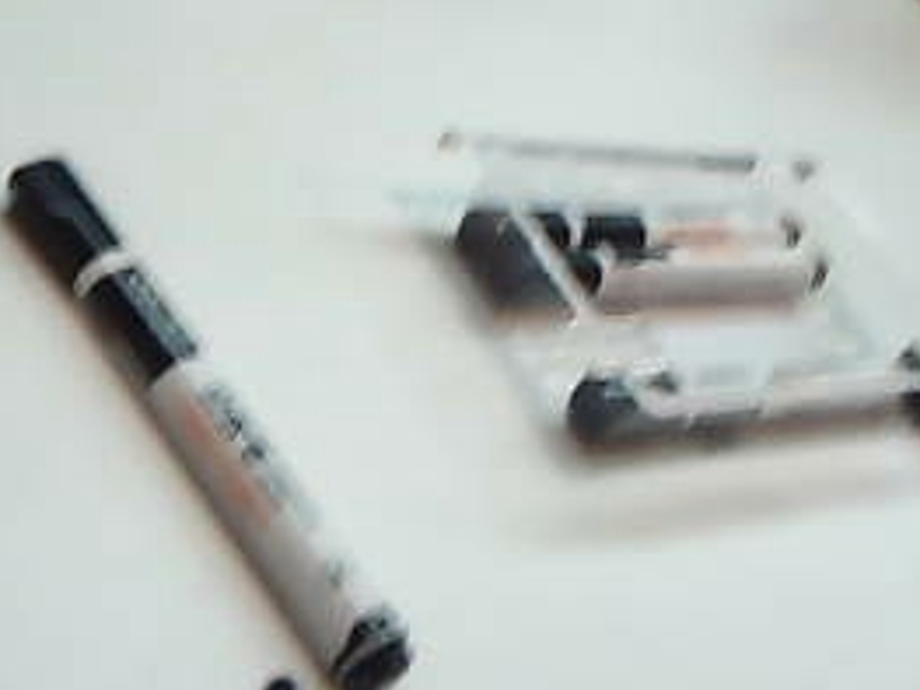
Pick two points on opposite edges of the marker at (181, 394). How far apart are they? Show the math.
Actual span ~ 14.0 cm
Edge pixels: (18, 168), (387, 679)
Span in pixels = sqrt((387 - 18)**2 + (679 - 168)**2) = 630 px
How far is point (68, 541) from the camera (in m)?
0.308
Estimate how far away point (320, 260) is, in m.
0.414
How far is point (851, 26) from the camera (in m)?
0.766
